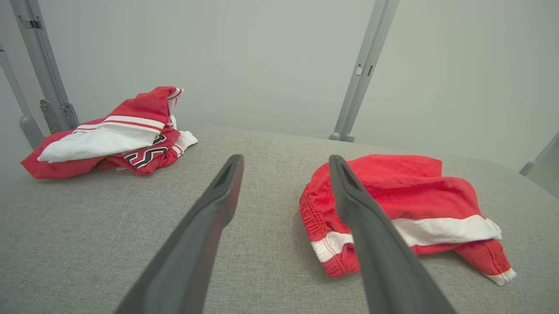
Tell me the distance between point column 78, row 68 and the garment located at column 406, row 205. Give it in inches. Round it. About 36in.
how far away is the garment located at column 406, row 205 from the camera in this shot
Give it in inches. Round it. About 10in.
I want to know how far point column 457, row 92 is from point column 396, row 102. Give it in inches. Round it. About 9in.
Depth estimate for point column 59, row 279, please. Give it in inches. Round it. About 7in.
How far back from the lens is point column 78, row 68 (inches)? Round it. About 25in.
Can you see whether point column 424, row 237 or point column 396, row 102 is farther from the camera? Point column 396, row 102.
how far away is point column 91, row 291 from point column 217, row 114
Give it in inches. Round it. About 24in.
